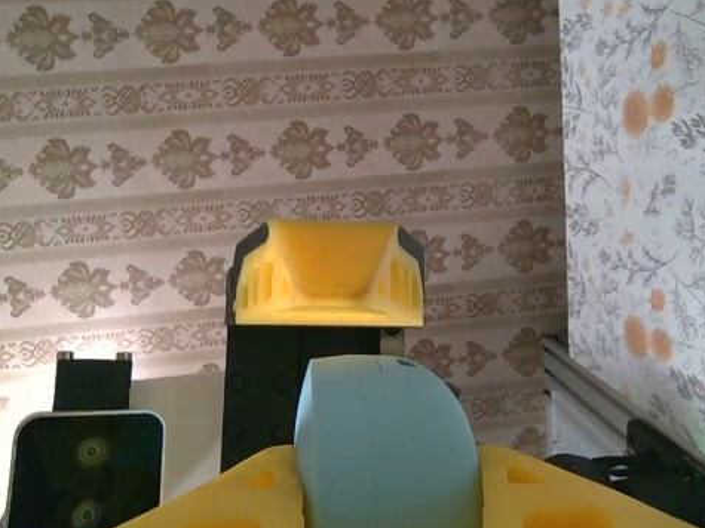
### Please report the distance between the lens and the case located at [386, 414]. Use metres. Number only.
0.084

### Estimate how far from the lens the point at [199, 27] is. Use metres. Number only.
0.657

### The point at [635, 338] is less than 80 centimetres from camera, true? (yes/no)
Yes.

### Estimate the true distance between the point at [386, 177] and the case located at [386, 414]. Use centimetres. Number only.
63.4

